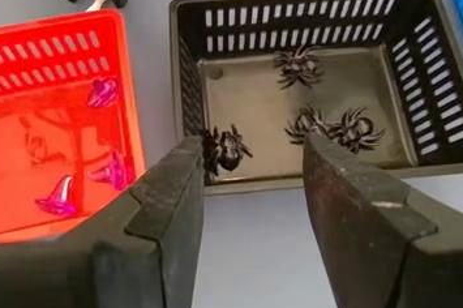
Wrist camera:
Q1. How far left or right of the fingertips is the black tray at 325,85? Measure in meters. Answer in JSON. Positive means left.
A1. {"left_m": -0.064}

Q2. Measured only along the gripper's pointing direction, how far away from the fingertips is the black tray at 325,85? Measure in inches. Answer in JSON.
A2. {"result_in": 6.5}

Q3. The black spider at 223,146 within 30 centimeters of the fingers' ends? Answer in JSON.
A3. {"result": true}

